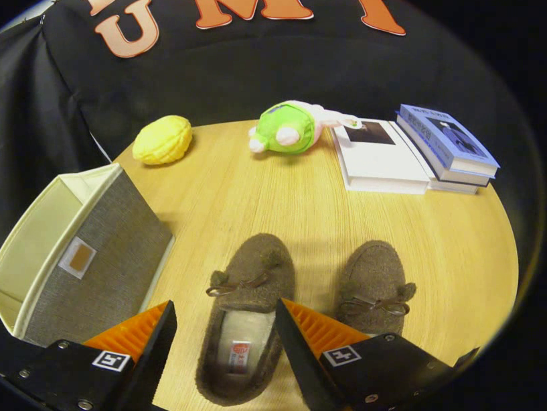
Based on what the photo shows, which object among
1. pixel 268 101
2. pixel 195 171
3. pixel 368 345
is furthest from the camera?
pixel 268 101

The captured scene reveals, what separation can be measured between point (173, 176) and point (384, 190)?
1.516ft

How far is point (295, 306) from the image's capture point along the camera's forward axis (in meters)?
0.128

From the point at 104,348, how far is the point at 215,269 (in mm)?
252

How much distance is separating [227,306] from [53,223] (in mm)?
340

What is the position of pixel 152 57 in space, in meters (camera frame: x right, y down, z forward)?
(-0.377, -0.617, 0.518)

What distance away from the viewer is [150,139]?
1.528ft

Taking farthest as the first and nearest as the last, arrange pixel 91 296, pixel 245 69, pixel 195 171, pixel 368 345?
pixel 245 69
pixel 195 171
pixel 91 296
pixel 368 345

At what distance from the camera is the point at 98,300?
0.534ft

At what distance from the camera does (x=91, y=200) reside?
0.565 ft

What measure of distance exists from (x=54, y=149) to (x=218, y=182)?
2.949ft

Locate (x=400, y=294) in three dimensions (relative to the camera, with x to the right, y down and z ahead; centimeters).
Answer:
(12.5, 9.0, 16.4)

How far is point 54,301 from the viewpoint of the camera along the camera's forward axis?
10.3cm

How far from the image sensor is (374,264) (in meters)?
0.201

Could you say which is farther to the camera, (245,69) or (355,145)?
(245,69)

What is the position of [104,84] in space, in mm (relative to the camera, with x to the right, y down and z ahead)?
(-655, -612, 575)

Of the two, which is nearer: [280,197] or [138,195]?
[138,195]

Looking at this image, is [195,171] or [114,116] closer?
[195,171]

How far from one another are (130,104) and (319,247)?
0.923m

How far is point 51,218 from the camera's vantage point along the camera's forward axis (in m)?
0.226

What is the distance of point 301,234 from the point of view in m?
0.330

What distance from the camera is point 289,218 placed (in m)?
0.353

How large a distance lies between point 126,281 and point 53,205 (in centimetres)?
21.9
